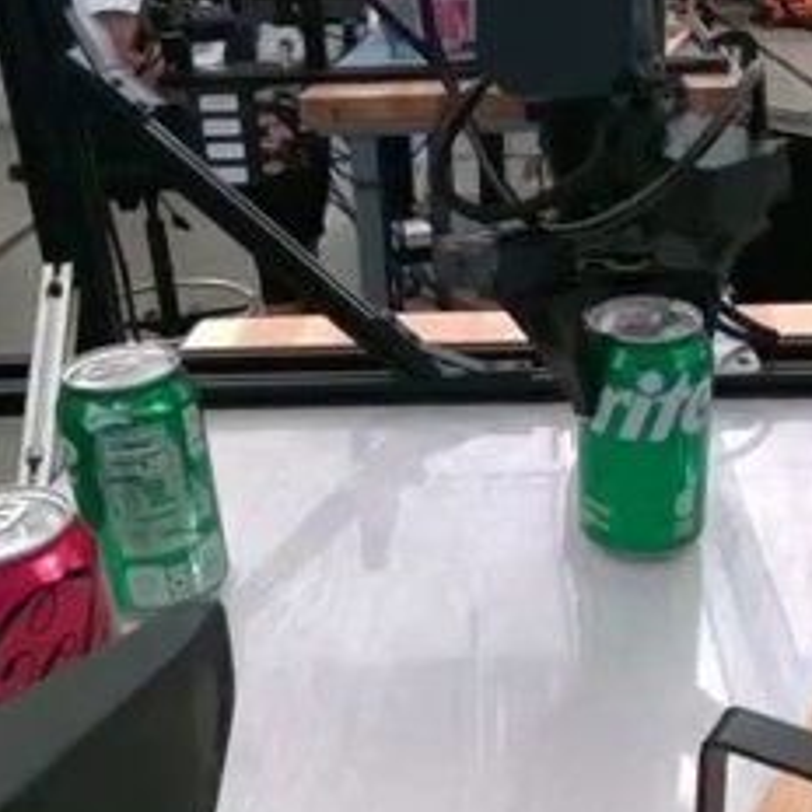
If a torch held at the camera lights two identical objects, which ends up lit more strongly, the red can at (1, 582) or the green can at (642, 439)? The red can
To bring the camera into contact with one of the green can at (642, 439) or the red can at (1, 582), which needs more travel? The green can
If something is placed just right of the red can at (1, 582) in the picture, is it on the side of the red can at (1, 582) that faces the green can at (642, 439)? Yes
In pixel coordinates with the origin at the top-left and y increasing downward, which has the smaller y value: the red can at (1, 582) or the green can at (642, 439)? The green can
Is the green can at (642, 439)'s pixel column index in the image higher than the red can at (1, 582)'s? Yes
